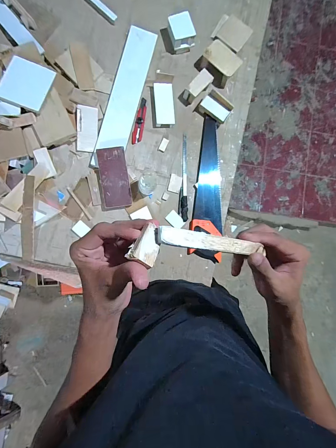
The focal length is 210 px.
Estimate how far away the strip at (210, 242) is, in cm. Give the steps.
Edges: (156, 233), (263, 251)
Physical size: about 12.1 cm
Size in the image = sqrt((263 - 156)^2 + (251 - 233)^2) = 109 px
Depth = focal length * physical size / size in the image = 210 * 12.1 / 109 = 23.3 cm
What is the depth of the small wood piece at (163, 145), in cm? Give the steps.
Edges: (166, 138), (160, 151)
Physical size: about 5.3 cm
Size in the image = sqrt((166 - 160)^2 + (151 - 138)^2) = 14 px
Depth = focal length * physical size / size in the image = 210 * 5.3 / 14 = 79.5 cm
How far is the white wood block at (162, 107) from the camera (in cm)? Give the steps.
Edges: (162, 82), (165, 127)
Physical size: about 15.5 cm
Size in the image = sqrt((165 - 162)^2 + (127 - 82)^2) = 45 px
Depth = focal length * physical size / size in the image = 210 * 15.5 / 45 = 72.3 cm
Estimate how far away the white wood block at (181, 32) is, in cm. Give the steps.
Edges: (177, 13), (188, 51)
Physical size: about 13.7 cm
Size in the image = sqrt((188 - 177)^2 + (51 - 13)^2) = 40 px
Depth = focal length * physical size / size in the image = 210 * 13.7 / 40 = 71.9 cm
